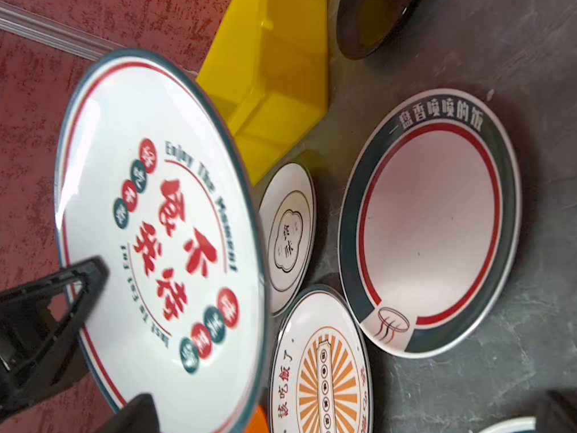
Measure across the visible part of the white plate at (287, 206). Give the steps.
True size ≈ 16.3 cm
Edges: (287, 165), (287, 305)
Size in the image = 305 − 165 = 140 px
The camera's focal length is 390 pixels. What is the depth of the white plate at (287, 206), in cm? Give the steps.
Distance from the camera = focal length × true size ÷ size in the image = 390 × 16.3 ÷ 140 = 45.4 cm
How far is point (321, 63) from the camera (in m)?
0.479
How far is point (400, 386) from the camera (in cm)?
28.8
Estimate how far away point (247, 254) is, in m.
0.148
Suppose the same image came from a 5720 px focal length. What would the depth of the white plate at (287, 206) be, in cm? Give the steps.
Distance from the camera = focal length × true size ÷ size in the image = 5720 × 16.3 ÷ 140 = 666.0 cm
